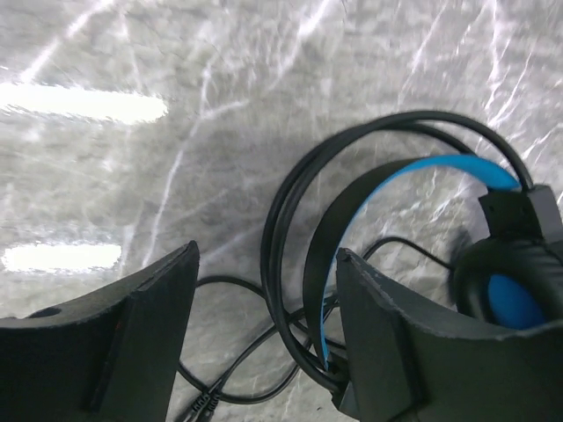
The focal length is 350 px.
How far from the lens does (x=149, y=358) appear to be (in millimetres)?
96

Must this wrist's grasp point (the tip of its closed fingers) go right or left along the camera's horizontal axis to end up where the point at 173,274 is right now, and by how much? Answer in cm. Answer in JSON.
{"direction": "left", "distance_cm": 3.0}

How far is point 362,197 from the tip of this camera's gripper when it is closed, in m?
0.065

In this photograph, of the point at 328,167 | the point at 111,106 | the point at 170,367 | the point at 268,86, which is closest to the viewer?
the point at 170,367

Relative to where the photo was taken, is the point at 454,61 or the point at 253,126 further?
the point at 454,61

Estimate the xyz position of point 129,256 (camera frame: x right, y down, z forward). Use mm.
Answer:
(-85, 24, 194)

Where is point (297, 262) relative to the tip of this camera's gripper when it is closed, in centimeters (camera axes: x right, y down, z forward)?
(1.7, 1.5, 7.7)

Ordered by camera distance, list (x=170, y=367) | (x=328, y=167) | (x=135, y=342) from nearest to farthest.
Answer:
1. (x=135, y=342)
2. (x=170, y=367)
3. (x=328, y=167)

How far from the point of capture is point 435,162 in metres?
0.194

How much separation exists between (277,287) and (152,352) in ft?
0.316

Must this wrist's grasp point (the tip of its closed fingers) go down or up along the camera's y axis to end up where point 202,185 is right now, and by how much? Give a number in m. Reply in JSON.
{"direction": "up", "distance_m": 0.034}

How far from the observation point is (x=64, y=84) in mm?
168

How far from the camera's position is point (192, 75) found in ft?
0.605

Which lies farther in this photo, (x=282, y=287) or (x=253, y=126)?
(x=282, y=287)

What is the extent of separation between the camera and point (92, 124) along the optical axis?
175mm

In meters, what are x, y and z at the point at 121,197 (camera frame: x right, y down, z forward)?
(-0.086, -0.009, 0.186)

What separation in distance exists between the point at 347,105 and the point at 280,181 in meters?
0.063

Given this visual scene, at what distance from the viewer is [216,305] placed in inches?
8.49

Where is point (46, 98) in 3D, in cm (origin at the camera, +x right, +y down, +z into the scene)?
(-11.5, -5.6, 16.7)

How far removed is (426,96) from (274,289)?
163mm

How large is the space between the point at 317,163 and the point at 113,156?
0.355ft

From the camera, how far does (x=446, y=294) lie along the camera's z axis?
27.3 cm

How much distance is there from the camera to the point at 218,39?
0.185 metres

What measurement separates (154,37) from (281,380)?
229mm

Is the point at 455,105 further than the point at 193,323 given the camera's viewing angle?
Yes

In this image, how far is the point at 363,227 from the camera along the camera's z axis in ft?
0.775

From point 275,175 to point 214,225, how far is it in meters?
0.048
